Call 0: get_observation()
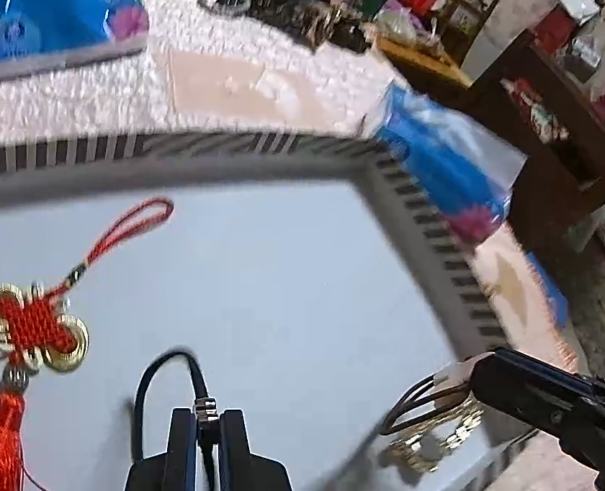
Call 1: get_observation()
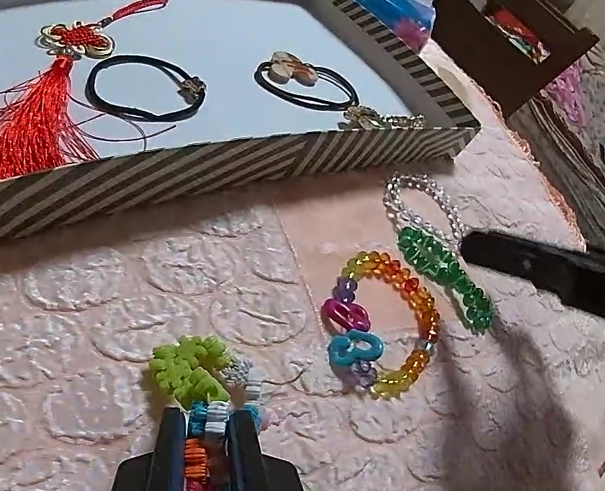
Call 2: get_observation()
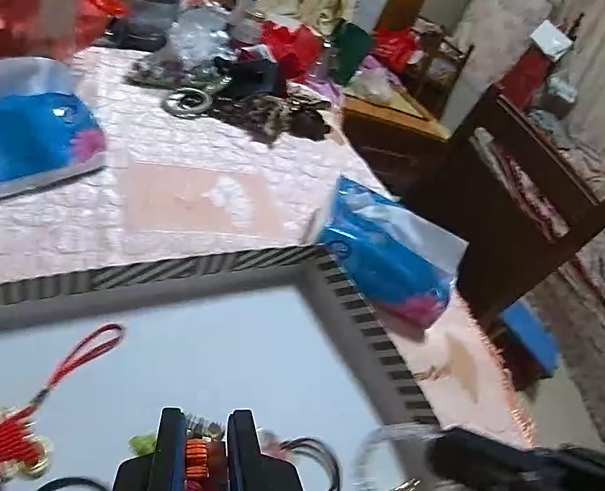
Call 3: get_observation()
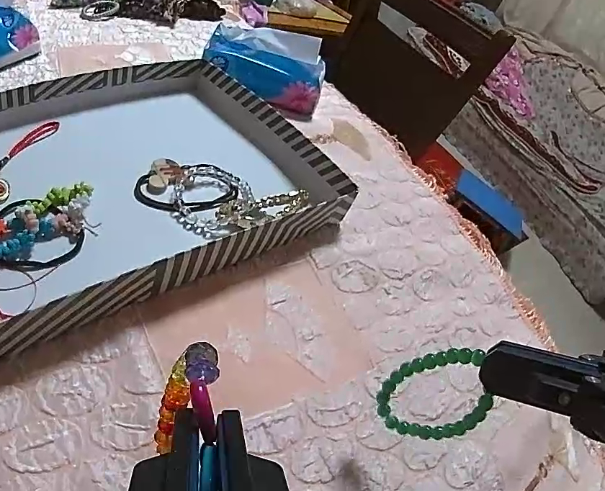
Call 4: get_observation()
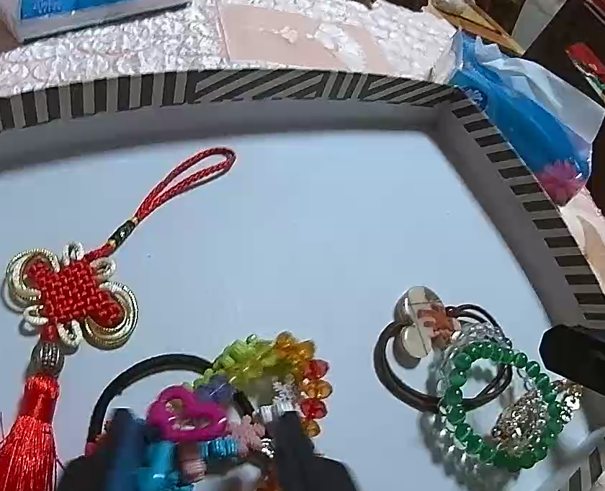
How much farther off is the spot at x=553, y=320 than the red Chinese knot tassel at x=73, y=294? 9.8 cm.
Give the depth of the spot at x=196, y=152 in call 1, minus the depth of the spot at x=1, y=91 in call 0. -6.1 cm.
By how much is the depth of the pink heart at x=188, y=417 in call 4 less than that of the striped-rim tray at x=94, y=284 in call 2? 12.1 cm.
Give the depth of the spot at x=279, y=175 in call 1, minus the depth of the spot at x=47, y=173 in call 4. 6.1 cm.
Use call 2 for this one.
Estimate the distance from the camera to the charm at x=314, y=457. 25.6 cm.
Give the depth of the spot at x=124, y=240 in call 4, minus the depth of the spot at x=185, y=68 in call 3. -26.0 cm.
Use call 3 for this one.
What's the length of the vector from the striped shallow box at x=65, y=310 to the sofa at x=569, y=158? 295.4 cm.
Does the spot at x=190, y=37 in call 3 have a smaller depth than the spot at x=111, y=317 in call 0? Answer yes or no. No.
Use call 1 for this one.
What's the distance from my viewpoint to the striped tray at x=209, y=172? 19.1 cm.
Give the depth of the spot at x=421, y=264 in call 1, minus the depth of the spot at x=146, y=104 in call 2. -24.0 cm.
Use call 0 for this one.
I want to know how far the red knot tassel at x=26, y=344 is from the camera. 15.0 cm.
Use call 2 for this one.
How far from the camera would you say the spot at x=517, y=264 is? 79.9 cm.
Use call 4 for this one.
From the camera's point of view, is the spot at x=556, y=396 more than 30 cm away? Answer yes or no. No.
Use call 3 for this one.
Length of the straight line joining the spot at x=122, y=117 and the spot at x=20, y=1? 44.0 cm.
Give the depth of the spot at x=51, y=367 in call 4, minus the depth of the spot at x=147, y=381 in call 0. -5.2 cm.
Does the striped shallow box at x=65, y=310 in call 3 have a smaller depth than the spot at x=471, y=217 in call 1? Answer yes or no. Yes.
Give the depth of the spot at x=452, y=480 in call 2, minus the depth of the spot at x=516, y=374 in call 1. -7.8 cm.
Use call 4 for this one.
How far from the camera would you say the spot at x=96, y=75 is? 22.2 cm.
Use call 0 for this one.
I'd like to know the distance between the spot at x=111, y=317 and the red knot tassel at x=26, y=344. 4.2 cm.
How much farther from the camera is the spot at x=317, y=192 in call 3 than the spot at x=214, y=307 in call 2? 7.3 cm.
